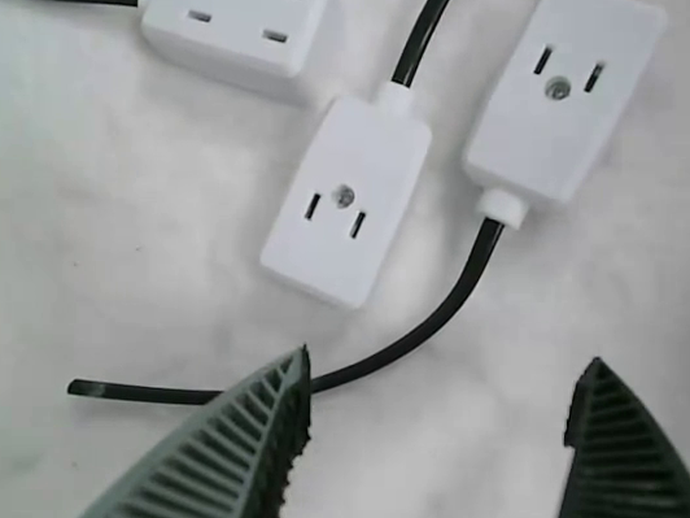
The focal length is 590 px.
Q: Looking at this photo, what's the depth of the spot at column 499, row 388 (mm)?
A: Its depth is about 135 mm.
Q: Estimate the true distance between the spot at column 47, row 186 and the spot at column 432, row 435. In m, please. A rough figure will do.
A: My estimate is 0.12 m.
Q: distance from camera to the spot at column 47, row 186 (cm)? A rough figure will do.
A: About 15 cm from the camera.
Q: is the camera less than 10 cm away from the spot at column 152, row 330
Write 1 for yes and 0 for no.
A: 0
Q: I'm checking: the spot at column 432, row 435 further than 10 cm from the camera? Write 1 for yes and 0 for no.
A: 1
